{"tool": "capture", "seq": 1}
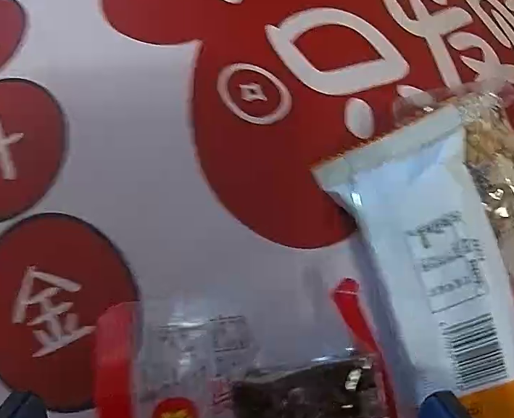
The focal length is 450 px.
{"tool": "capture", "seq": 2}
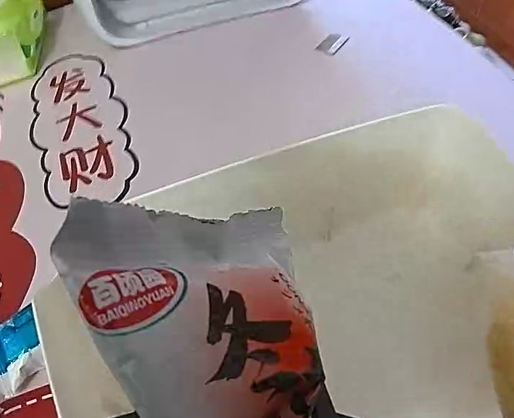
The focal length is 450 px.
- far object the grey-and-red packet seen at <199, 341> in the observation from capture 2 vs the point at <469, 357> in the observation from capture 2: The point at <469, 357> in the observation from capture 2.
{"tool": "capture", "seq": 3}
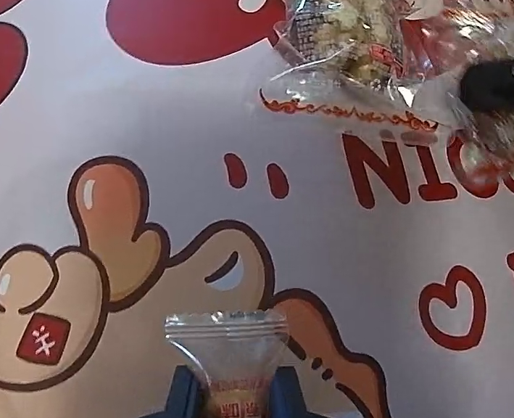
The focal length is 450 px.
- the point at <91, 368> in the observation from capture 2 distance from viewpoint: 0.165 meters.
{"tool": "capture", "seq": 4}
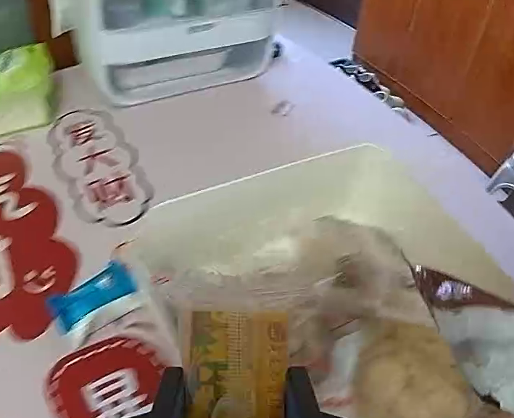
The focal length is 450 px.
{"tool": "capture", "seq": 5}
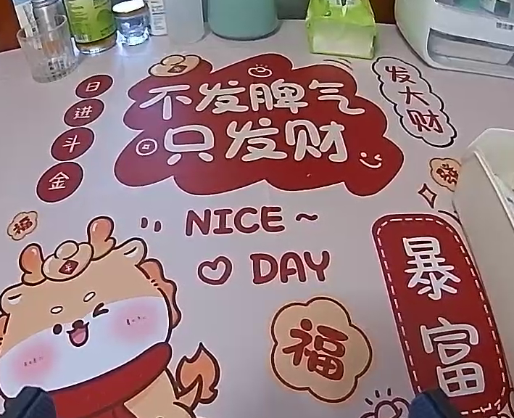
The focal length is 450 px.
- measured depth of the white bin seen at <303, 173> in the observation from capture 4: 0.365 meters.
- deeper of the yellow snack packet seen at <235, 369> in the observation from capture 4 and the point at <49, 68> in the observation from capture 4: The point at <49, 68> in the observation from capture 4.
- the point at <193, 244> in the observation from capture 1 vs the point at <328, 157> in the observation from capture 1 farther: The point at <328, 157> in the observation from capture 1.
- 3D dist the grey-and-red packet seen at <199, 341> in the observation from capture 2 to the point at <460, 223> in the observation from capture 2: 0.229 meters.
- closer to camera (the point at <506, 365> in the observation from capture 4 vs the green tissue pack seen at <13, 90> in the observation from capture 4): The point at <506, 365> in the observation from capture 4.
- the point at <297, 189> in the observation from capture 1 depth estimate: 0.154 meters.
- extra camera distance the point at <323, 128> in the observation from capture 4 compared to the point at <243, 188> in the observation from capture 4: 0.216 meters.
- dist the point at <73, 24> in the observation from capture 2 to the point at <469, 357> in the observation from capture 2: 0.512 meters.
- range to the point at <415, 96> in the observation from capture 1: 0.183 meters.
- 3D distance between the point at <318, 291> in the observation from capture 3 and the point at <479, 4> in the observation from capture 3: 0.210 meters.
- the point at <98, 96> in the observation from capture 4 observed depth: 0.567 meters.
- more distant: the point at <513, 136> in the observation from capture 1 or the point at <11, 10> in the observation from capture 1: The point at <11, 10> in the observation from capture 1.
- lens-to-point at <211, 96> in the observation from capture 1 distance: 0.165 meters.
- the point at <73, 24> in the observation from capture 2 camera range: 0.464 meters.
